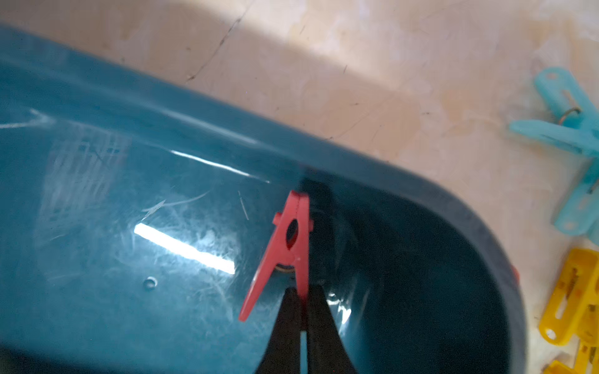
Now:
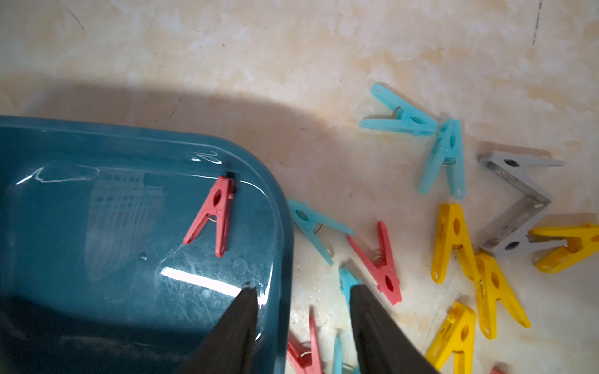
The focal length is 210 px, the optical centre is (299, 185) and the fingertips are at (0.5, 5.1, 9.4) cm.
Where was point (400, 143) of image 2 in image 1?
[549, 161]
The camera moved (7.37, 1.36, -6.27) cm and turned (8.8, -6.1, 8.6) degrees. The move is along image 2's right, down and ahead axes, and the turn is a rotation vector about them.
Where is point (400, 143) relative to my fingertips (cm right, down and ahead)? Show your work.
In image 1: (549, 161)
Lens distortion: small
Without the rotation = (549, 161) rotated by (-8.8, 6.1, -8.6) degrees = (599, 149)
Shift in x = 599 − 400 = 199 px
Pixels from centre = 599 − 299 = 300 px
Depth = (focal length × move right − pixels from centre × move ahead) ÷ shift = (210 × 7.37 − 300 × (-6.27)) ÷ 199 = (1547.7 − (-1881)) ÷ 199 = 3428.7 ÷ 199 = 17.2 cm
Right of the camera ≈ 8.3 cm
Down from the camera ≈ -3.2 cm
From the fingertips = (right, down, depth) − fingertips = (8.3, -3.2, 17.2) − (0.5, 5.1, 9.4) = (7.8, -8.3, 7.8) cm
Would closing now pinch that exact spot? no
